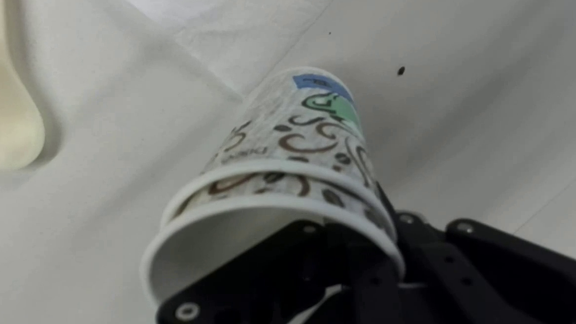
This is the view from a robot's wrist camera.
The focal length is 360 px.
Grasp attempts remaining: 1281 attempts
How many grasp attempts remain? There are 1281 grasp attempts remaining.
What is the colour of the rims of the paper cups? White
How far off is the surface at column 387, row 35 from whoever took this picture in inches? about 9.4 inches
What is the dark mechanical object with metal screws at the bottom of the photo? It is a gripper.
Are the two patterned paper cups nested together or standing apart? The two cups are nested together, one inside the other.
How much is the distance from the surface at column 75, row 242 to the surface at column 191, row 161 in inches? about 3.4 inches
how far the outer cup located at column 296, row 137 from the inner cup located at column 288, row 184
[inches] about 1.1 inches
